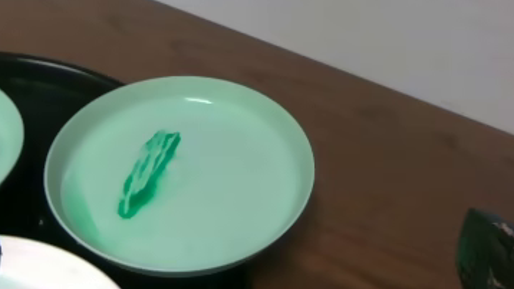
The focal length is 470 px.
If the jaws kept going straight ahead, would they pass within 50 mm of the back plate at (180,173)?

no

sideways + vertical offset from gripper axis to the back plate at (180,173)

left 29 mm / down 129 mm

